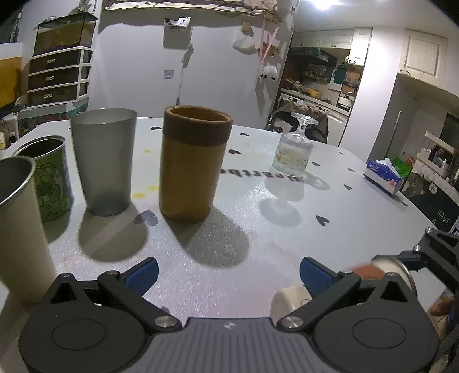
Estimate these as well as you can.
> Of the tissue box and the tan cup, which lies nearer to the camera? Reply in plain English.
For the tissue box versus the tan cup, closer to the camera is the tan cup.
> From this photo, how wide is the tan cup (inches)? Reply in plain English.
To fit around the tan cup, the fingers should spread 2.6 inches.
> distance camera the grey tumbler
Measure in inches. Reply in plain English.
The z-distance from the camera to the grey tumbler is 7.5 inches.
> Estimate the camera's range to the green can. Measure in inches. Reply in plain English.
From the lens, the green can is about 6.8 inches away.
